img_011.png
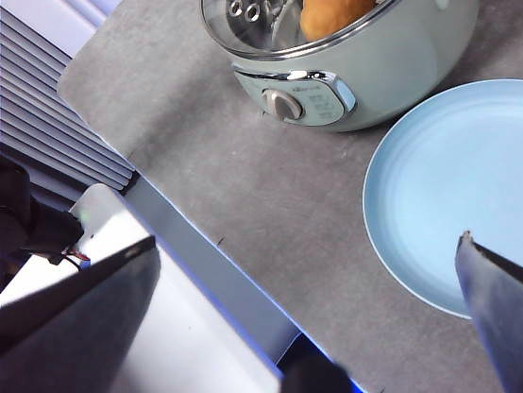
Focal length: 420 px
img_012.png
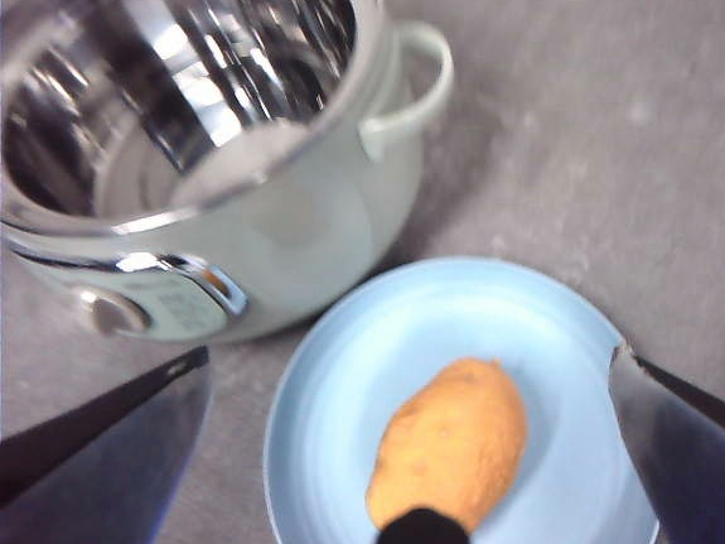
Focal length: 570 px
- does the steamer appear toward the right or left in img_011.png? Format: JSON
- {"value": "right"}
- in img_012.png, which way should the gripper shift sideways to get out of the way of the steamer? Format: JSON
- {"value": "right"}
